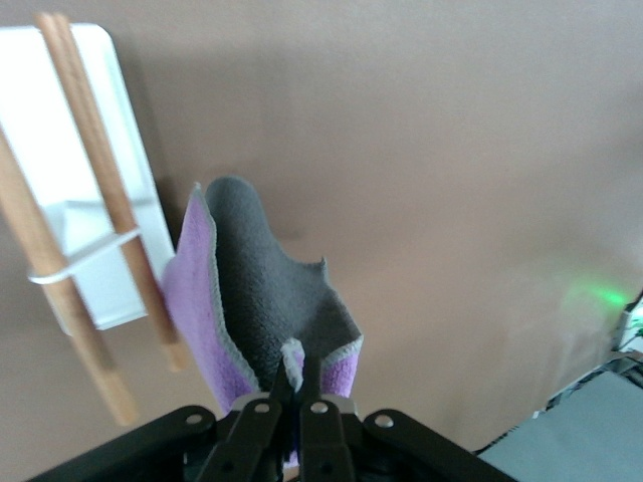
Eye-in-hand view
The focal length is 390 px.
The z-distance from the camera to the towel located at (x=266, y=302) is 19.0 cm.
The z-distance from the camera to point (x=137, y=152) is 31.1 cm.
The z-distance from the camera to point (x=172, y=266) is 24.7 cm.
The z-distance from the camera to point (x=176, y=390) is 42.2 cm.
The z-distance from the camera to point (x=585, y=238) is 73.8 cm.
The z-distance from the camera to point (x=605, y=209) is 73.0 cm.
